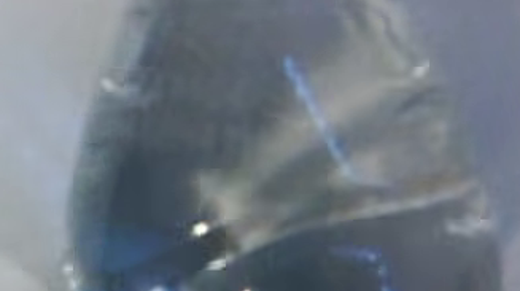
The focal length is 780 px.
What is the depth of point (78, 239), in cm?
12.5
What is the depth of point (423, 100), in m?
0.125
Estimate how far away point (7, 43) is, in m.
0.118
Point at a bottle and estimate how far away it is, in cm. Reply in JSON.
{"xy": [250, 83], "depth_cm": 12.0}
